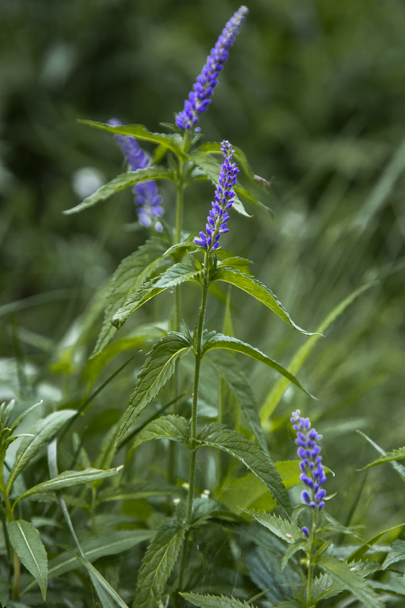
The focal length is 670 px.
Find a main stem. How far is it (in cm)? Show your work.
Pixel: (195, 405)
Edges: (181, 587), (205, 254)
Size in pixels = sqrt((205 - 181)^2 + (587 - 254)^2) = 334 px
Actual size: about 21.3 cm
Distance from the camera = focal length * actual size / size in pixels = 670 * 21.3 / 334 = 42.7 cm
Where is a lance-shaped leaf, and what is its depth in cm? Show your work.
Pixel: (129, 283)
Edges: (91, 356), (155, 237)
Size in pixels = sqrt((155 - 91)^2 + (356 - 237)^2) = 135 px
Actual size: about 9.4 cm
Distance from the camera = focal length * actual size / size in pixels = 670 * 9.4 / 135 = 46.7 cm
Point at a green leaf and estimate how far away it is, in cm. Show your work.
Pixel: (305, 352)
Edges: (259, 413), (373, 281)
Size in pixels = sqrt((373 - 259)^2 + (413 - 281)^2) = 174 px
Actual size: about 14.2 cm
Distance from the camera = focal length * actual size / size in pixels = 670 * 14.2 / 174 = 54.7 cm
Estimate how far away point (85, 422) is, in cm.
59.9
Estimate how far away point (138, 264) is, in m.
0.473
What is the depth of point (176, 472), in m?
0.542
